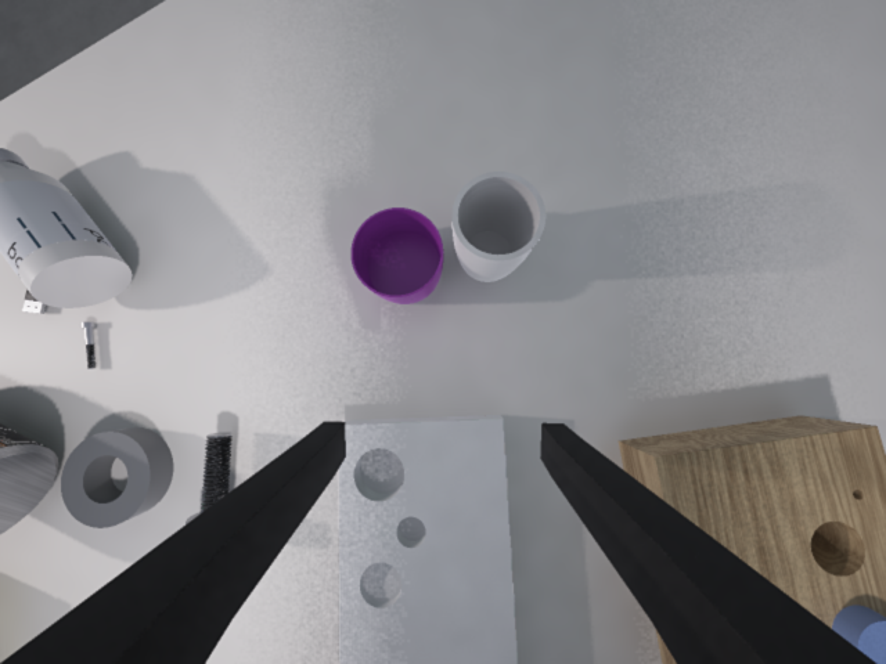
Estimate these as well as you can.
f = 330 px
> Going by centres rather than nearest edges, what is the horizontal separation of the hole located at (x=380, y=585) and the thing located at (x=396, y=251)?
22 cm
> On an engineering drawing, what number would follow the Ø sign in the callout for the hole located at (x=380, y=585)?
3 cm
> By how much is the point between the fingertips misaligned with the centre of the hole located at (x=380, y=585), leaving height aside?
12 cm
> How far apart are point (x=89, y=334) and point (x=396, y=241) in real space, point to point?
25 cm
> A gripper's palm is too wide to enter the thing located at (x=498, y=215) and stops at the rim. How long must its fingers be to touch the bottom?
6 cm
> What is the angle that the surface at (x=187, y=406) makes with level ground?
0 degrees
